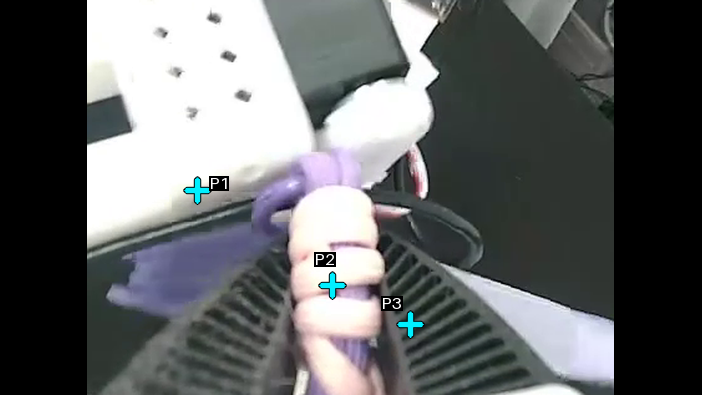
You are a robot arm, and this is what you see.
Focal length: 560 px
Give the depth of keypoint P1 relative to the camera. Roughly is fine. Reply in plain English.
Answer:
Looking through the camera, keypoint P1 is about 13 cm away.
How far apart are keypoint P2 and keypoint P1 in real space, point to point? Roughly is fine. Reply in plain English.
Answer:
Keypoint P2 and keypoint P1 are 4 cm apart.
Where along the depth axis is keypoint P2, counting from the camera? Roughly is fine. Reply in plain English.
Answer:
Measured from the camera, keypoint P2 is 10 cm away.
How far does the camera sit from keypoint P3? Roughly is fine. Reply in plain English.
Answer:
Keypoint P3 sits 10 cm from the camera.
